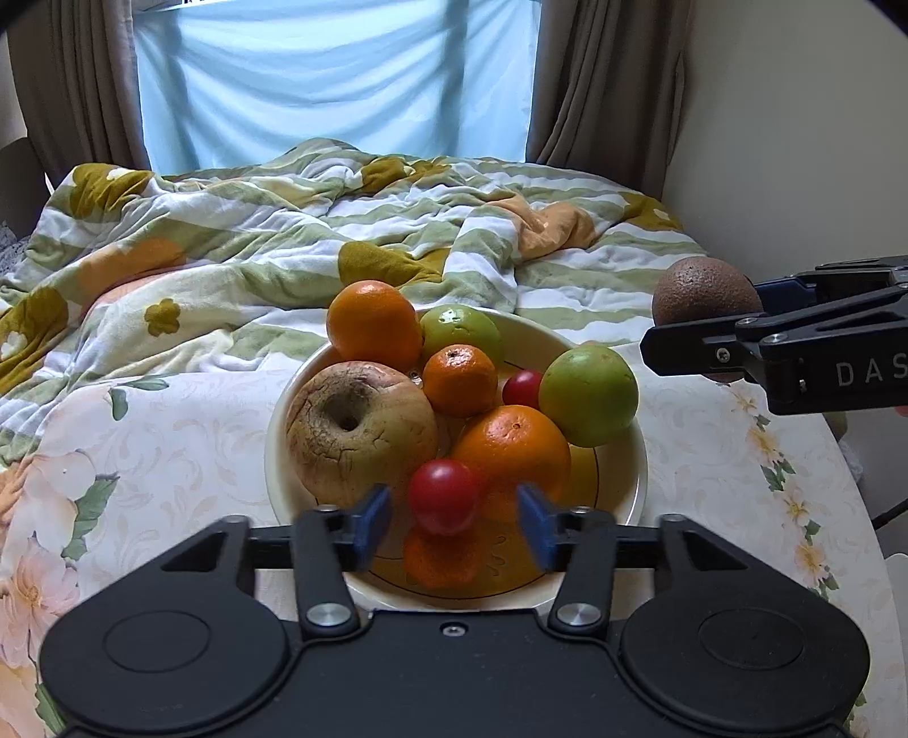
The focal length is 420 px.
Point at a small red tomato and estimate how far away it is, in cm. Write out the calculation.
Position in the image: (442, 493)
Edges: (443, 458), (443, 535)
Apparent size = 535 - 458 = 77 px
True size ~ 3.1 cm
Distance = focal length * true size / apparent size = 420 * 3.1 / 77 = 16.9 cm
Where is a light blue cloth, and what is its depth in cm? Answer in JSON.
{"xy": [238, 80], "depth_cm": 91.4}
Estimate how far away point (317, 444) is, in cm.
17.0
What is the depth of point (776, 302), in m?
0.15
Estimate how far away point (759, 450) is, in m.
0.25
